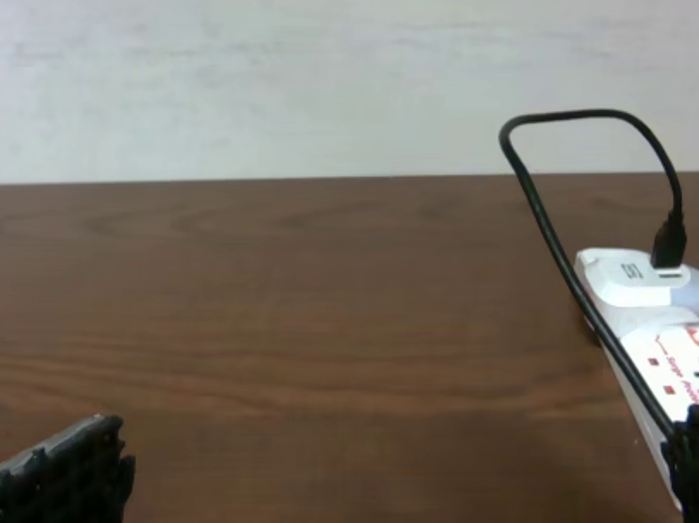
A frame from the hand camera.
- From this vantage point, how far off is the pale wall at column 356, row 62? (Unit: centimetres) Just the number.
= 56.1
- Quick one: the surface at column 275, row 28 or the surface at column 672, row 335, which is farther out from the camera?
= surface at column 275, row 28
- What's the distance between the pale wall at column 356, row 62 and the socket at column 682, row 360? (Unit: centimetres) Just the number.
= 40.9
